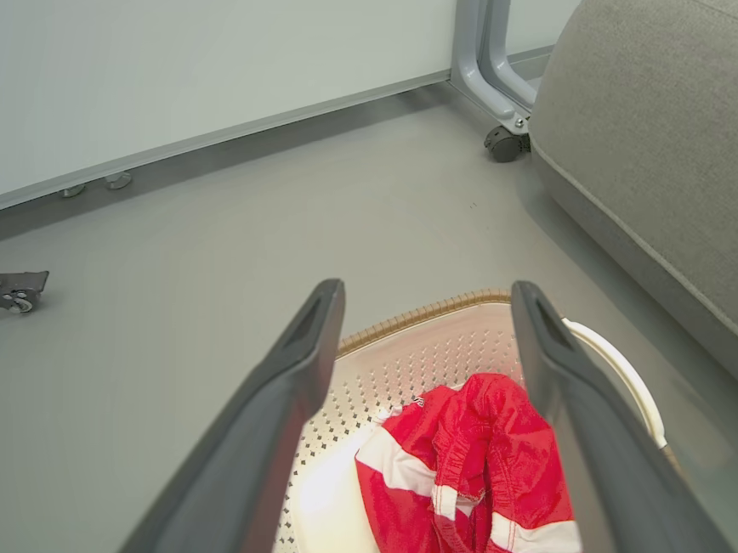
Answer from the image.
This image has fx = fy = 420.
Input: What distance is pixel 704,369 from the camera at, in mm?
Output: The depth is 449 mm.
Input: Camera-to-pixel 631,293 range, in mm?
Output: It's 517 mm away.
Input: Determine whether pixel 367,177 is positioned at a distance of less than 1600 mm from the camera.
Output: yes
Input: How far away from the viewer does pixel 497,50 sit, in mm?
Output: About 714 mm from the camera.
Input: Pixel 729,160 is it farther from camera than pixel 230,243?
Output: no
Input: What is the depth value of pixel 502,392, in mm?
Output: I'd say 376 mm.
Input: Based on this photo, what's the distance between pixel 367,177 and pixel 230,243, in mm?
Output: Roughly 231 mm in a straight line.
